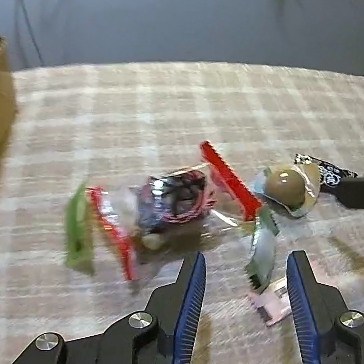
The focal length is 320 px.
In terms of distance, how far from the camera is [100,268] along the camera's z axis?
160 mm

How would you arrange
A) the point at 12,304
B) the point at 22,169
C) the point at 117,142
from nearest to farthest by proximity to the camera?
the point at 12,304, the point at 22,169, the point at 117,142

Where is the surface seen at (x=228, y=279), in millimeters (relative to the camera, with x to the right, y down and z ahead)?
(24, 52, 162)

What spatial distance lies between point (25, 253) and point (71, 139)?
0.305ft

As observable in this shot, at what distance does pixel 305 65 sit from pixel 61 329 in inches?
35.01

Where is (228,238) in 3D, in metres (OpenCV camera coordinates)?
(0.026, 0.033, 0.179)

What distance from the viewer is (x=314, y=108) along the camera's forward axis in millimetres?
281

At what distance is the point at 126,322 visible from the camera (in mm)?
82

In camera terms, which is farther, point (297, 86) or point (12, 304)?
point (297, 86)

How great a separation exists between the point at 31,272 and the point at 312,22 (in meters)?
0.839

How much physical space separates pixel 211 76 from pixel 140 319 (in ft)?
0.850

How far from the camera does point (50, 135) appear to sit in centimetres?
22.2

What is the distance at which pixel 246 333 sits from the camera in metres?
0.141

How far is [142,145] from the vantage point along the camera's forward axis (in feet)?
0.735

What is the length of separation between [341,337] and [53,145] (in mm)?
211

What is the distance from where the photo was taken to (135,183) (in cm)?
20.0

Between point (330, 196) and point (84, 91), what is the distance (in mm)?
218

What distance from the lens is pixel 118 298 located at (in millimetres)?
150

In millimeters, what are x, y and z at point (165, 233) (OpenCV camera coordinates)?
(-9, 26, 159)

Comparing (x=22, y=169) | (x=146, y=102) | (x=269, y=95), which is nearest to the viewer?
(x=22, y=169)

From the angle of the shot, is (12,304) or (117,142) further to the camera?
(117,142)

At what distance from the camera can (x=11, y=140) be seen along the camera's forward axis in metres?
0.217

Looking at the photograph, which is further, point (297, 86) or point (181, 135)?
point (297, 86)
